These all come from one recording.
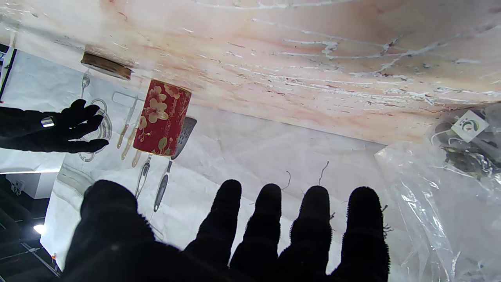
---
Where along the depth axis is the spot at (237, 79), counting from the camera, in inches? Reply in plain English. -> It's 11.7 inches away.
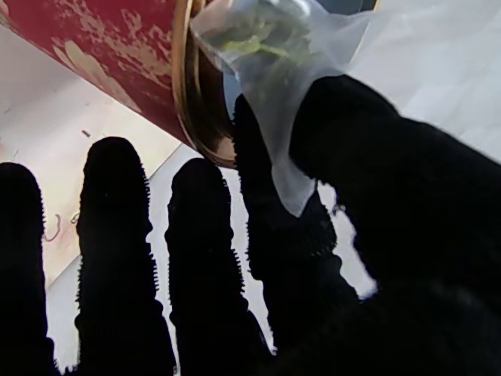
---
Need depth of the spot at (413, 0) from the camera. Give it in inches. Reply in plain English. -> The camera is 19.5 inches from the spot at (413, 0).
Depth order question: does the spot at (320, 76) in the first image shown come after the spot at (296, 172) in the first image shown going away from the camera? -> no
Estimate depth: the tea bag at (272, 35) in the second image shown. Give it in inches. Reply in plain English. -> 3.6 inches from the camera.
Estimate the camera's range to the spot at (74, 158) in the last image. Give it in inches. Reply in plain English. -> It's 11.3 inches away.
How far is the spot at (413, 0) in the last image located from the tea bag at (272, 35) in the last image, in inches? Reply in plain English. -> 19.0 inches or so.
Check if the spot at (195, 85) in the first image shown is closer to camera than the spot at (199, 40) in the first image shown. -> no
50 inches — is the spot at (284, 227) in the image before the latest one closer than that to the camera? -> yes
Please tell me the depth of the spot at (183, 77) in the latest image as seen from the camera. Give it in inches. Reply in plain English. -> Roughly 3.7 inches from the viewpoint.
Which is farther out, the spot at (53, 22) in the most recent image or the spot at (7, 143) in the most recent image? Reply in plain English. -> The spot at (7, 143) in the most recent image, I'd say.
